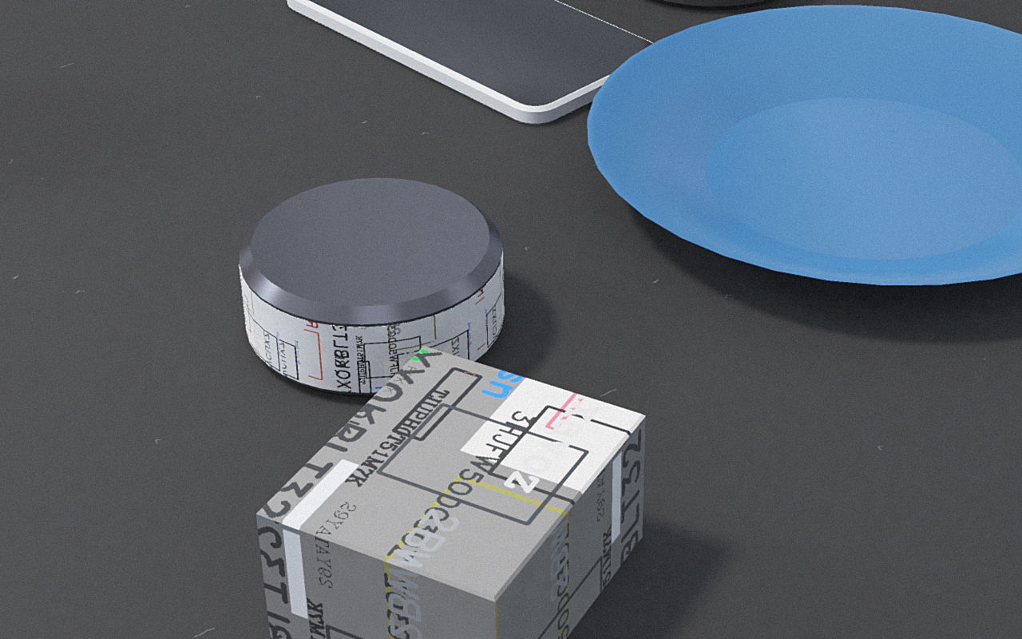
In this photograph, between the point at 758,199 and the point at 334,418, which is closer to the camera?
the point at 334,418

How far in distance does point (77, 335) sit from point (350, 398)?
10.0 centimetres

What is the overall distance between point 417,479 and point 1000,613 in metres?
0.164

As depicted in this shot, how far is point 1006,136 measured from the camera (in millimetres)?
753

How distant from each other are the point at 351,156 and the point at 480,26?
103 millimetres

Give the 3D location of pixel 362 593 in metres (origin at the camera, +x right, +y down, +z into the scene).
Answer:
(-0.038, 0.070, 0.514)

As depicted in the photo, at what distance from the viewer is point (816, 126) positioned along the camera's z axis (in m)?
0.764

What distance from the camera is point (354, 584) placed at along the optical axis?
1.686ft

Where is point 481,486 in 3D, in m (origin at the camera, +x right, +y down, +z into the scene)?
(-0.008, 0.044, 0.525)

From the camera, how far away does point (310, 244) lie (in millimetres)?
644

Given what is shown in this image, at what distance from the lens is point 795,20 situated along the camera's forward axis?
31.57 inches

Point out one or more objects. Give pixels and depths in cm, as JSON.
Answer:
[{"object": "can", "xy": [370, 282], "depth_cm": 62.5}]

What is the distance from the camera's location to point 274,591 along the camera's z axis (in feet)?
1.747

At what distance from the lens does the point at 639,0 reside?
86.6 cm

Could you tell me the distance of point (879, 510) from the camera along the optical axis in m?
0.585

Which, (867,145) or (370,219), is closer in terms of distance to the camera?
(370,219)

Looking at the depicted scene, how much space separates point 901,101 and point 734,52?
68mm
